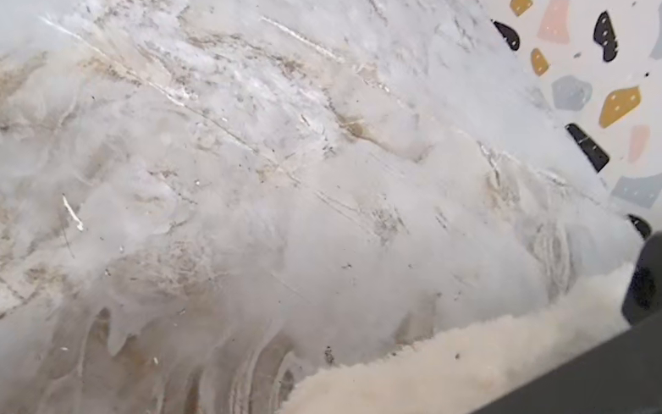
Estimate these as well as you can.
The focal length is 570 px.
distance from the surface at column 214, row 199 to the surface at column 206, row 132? about 44 mm
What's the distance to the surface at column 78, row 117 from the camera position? about 286 mm
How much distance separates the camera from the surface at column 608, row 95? about 659 mm
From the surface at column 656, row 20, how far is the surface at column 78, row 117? about 556 mm
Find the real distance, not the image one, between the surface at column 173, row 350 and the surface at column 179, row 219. about 69 mm
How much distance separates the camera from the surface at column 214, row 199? about 308 mm
